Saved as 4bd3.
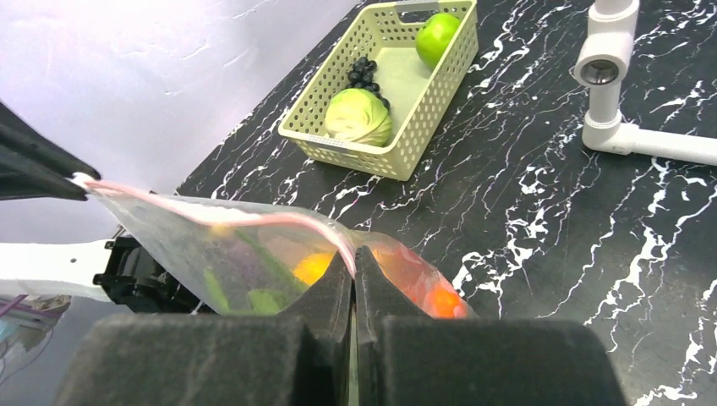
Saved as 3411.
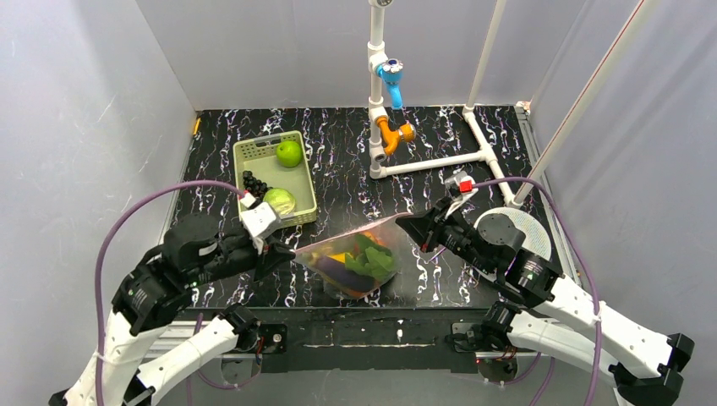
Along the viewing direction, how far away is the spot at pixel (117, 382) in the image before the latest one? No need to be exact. ~3 centimetres
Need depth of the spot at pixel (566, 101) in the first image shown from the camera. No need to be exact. ~47 centimetres
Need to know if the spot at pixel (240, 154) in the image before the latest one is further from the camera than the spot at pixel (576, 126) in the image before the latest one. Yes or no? yes
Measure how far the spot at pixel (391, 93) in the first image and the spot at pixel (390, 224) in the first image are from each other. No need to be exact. ~25 centimetres
